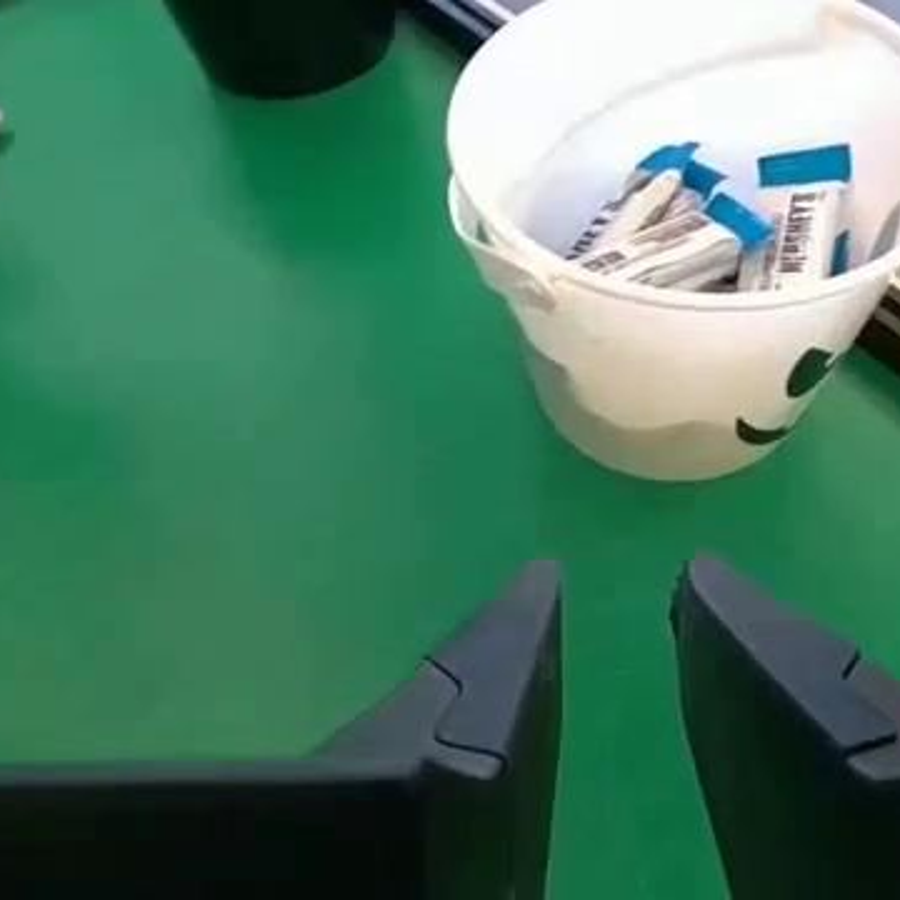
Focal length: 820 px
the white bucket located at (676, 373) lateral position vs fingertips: right 2.5cm
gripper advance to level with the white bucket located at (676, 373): 12.4cm
